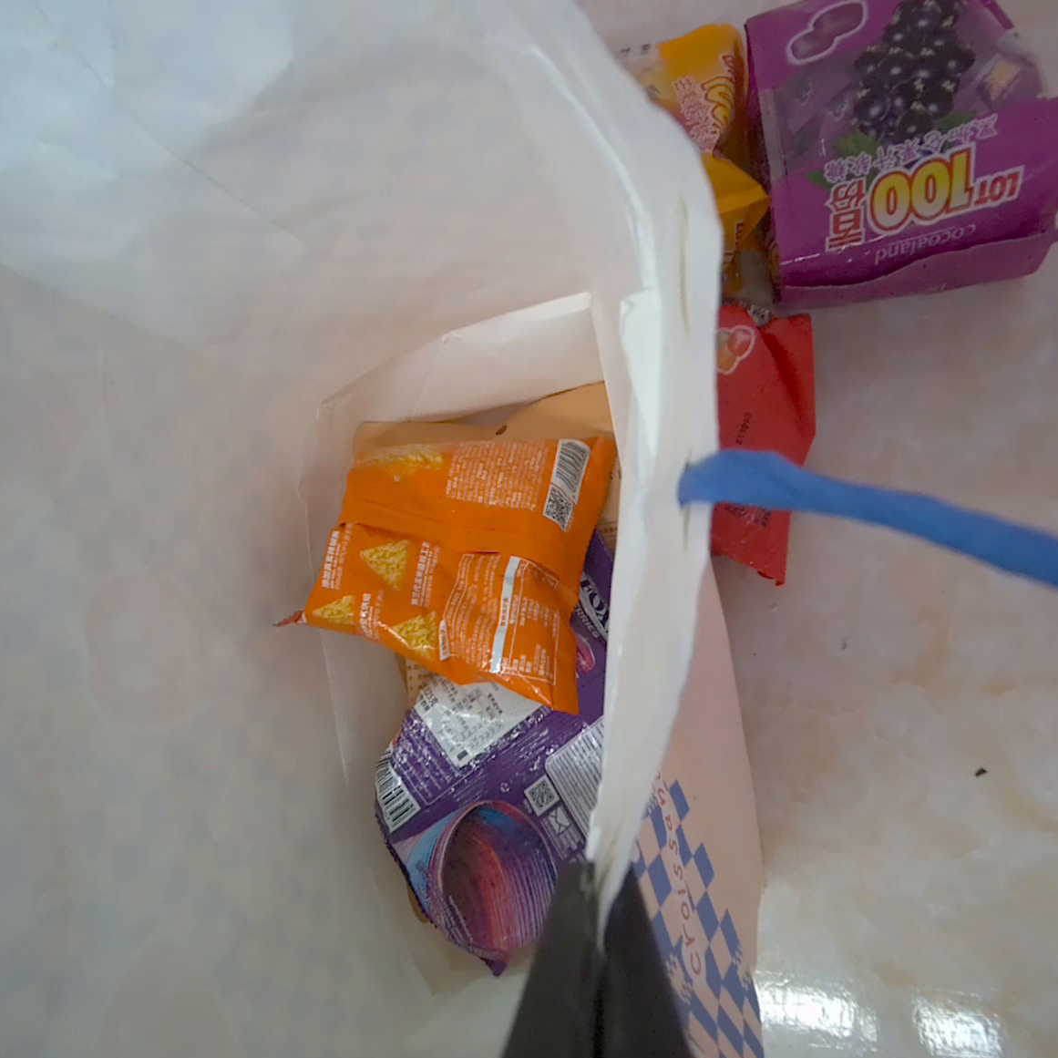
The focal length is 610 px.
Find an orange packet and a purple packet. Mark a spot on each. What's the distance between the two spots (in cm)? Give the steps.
Orange packet: pixel (454, 559), depth: about 26.8 cm
Purple packet: pixel (490, 768), depth: about 27.3 cm
Offset in the image plane: about 8.8 cm
Depth offset = 27.3 - 26.8 = 0.5 cm
Distance = sqrt(offset in the image plane^2 + depth offset^2) = sqrt(8.8^2 + 0.5^2) = 8.8 cm
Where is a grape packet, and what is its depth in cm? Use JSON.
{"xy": [921, 146], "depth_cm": 28.2}
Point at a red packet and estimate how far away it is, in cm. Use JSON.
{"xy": [764, 347], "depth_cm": 31.0}
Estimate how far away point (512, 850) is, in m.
0.267
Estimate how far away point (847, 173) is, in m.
0.290
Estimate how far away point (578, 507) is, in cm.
28.1
